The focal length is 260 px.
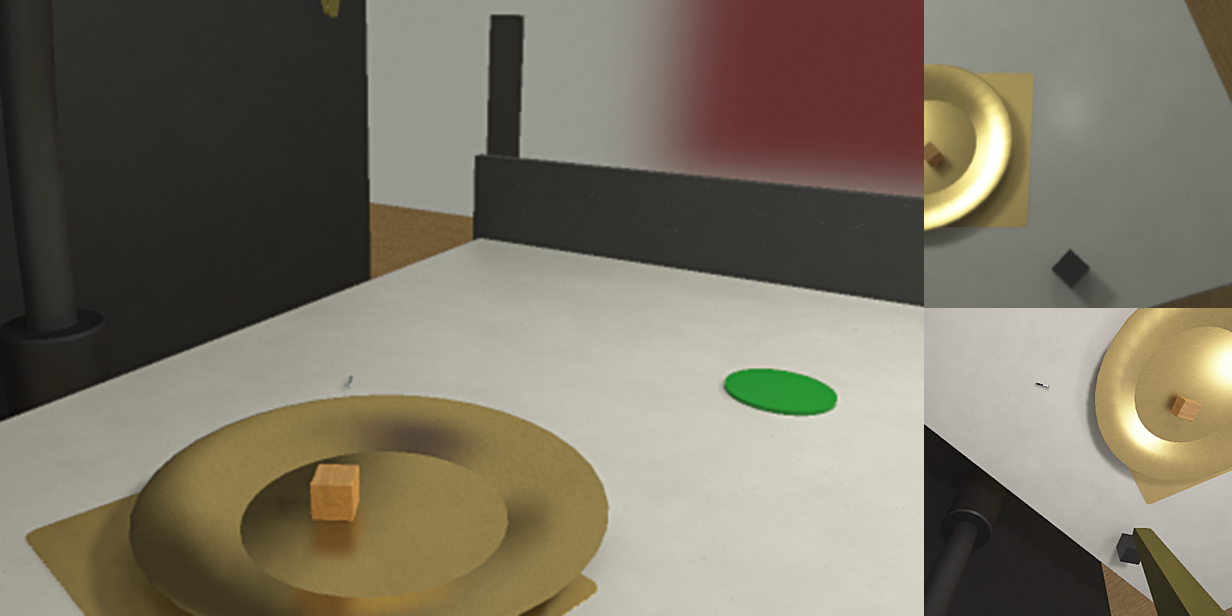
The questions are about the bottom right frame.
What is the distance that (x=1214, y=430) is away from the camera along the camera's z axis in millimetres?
403

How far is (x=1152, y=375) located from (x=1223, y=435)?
0.469 feet

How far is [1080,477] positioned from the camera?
42.9 centimetres

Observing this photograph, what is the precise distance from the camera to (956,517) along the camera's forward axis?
16.72 inches

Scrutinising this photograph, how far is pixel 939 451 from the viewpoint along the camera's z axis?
0.671 metres

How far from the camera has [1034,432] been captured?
387mm

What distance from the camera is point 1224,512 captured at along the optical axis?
48.1 cm

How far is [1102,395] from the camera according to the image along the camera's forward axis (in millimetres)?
351

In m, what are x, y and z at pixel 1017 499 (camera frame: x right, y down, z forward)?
(-0.196, 0.120, 0.818)

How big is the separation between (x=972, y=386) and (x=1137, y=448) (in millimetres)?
255

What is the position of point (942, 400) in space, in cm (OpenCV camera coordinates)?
(-19.6, -8.8, 35.4)

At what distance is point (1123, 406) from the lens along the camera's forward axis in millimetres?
369

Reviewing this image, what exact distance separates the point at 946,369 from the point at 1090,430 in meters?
0.220

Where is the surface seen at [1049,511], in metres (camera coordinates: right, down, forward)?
(-0.052, 0.087, 0.456)

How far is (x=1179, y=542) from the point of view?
0.509 m
